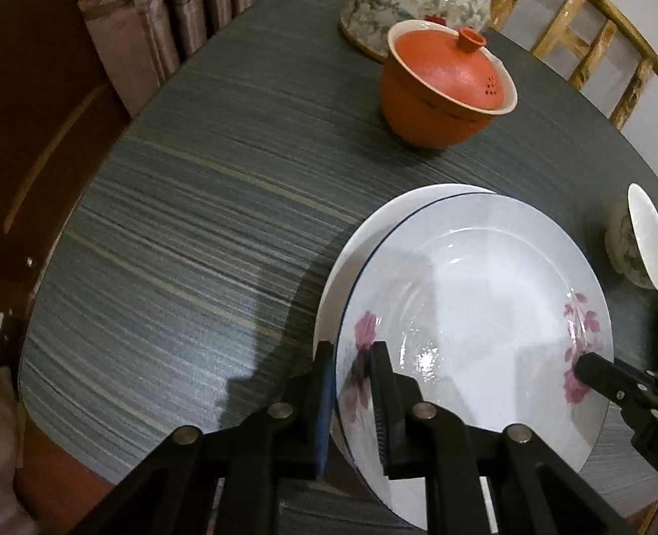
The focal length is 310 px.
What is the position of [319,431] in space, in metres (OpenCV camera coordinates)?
(-0.003, 0.042, 0.072)

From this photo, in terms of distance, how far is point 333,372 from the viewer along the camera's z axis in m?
0.10

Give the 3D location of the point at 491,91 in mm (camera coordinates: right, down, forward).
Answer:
(93, -103, 141)

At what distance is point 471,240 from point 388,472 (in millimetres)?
123

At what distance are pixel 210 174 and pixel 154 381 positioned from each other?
12.5cm

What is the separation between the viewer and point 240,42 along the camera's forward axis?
0.21 metres

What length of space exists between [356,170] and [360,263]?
0.08 m

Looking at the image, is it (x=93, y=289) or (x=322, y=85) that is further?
(x=322, y=85)

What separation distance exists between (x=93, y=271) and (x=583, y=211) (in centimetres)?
41.0

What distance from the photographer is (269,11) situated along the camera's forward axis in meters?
0.23

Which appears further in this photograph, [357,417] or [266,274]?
[266,274]

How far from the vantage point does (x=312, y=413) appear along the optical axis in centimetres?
7.7

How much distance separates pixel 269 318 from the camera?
162 millimetres

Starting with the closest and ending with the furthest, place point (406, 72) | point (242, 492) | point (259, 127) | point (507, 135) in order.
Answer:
point (242, 492) → point (406, 72) → point (259, 127) → point (507, 135)

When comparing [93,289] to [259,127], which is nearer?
[93,289]

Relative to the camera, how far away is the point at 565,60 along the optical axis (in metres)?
0.38

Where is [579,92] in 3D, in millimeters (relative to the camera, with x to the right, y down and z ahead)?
(384, -276, 306)

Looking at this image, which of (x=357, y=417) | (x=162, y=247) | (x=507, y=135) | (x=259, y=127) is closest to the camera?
(x=357, y=417)

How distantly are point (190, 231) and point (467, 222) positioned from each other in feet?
0.49

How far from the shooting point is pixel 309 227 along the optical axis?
17.8 cm

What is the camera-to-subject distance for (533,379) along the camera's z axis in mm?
139

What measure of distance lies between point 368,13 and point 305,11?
88 mm

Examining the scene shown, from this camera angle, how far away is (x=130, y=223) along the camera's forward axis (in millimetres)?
161
